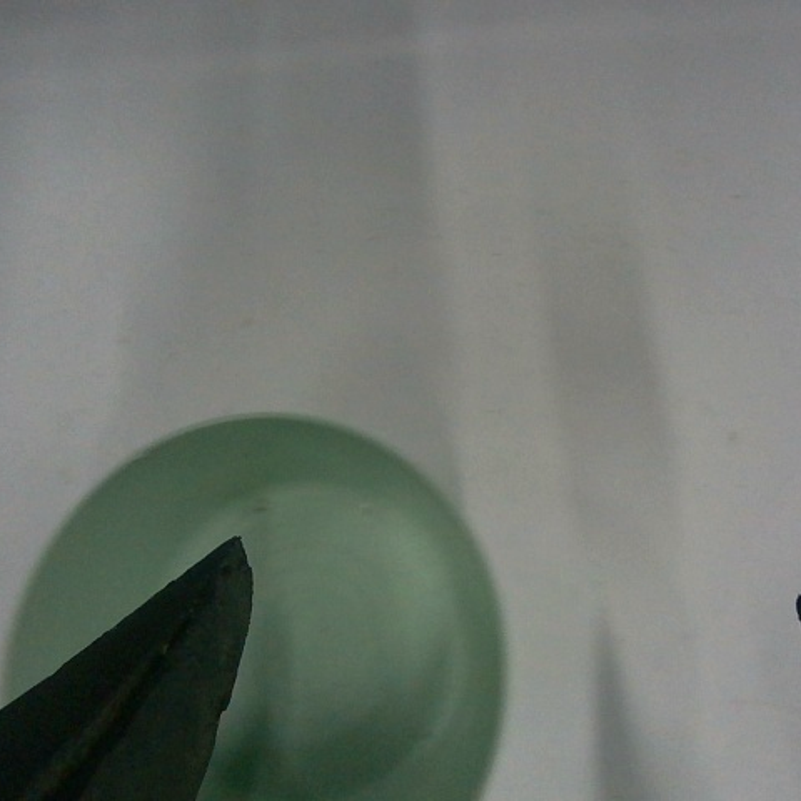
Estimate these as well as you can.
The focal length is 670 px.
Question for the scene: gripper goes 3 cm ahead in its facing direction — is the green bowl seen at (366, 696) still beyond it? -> Yes
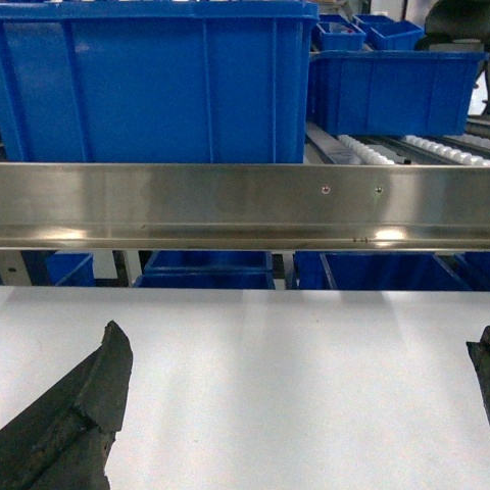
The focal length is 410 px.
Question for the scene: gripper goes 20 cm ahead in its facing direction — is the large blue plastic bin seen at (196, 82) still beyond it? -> Yes
